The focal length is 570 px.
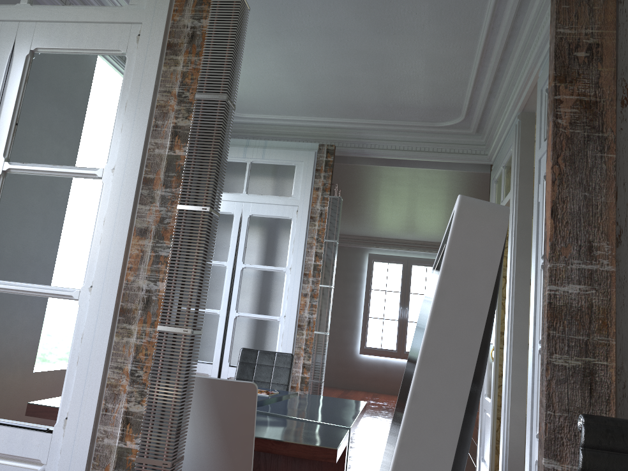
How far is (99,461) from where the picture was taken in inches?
71.2

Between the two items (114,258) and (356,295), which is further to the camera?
(356,295)

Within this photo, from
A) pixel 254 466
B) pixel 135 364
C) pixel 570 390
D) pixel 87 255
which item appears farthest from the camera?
pixel 254 466

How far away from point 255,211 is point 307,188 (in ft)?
1.70

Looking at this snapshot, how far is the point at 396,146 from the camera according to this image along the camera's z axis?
533 centimetres

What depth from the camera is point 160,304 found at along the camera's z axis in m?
1.86

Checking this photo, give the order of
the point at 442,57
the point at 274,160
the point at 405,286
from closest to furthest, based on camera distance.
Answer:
the point at 442,57, the point at 274,160, the point at 405,286

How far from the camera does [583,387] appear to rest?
5.04 ft

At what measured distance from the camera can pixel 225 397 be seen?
214 centimetres

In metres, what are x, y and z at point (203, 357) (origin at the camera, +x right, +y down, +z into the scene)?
(-1.04, 1.14, 5.39)

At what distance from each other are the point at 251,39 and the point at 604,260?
2.91 m

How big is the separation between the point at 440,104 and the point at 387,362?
7.48 m

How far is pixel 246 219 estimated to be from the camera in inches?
204

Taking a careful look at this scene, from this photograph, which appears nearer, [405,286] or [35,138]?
[35,138]

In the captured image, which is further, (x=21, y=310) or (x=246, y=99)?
(x=246, y=99)

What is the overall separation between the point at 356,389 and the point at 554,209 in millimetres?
9989

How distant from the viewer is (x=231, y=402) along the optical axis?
2.14m

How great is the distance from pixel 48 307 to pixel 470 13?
105 inches

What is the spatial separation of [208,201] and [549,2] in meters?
2.14

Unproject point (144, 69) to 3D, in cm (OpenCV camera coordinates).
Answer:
(-62, -61, 204)

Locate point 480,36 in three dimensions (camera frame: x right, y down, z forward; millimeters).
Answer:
(1028, -1228, 3414)

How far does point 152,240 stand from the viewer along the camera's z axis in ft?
6.26

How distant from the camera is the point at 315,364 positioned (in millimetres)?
4833
